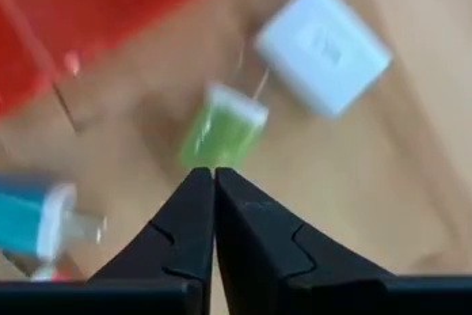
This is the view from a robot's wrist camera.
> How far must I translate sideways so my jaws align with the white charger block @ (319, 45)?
Looks like 4.8 cm right.
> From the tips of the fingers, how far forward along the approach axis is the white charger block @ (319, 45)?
Roughly 9.1 cm.
